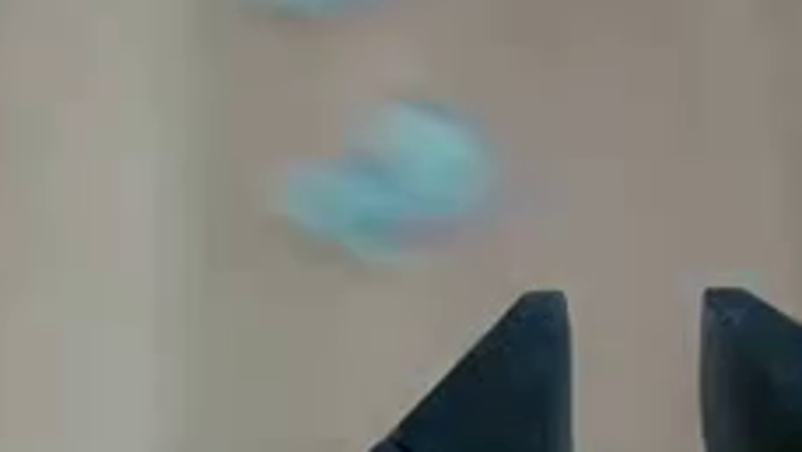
What's the actual width across the loose packet?
3.3 centimetres.
So how long's the loose packet?
5.8 centimetres.
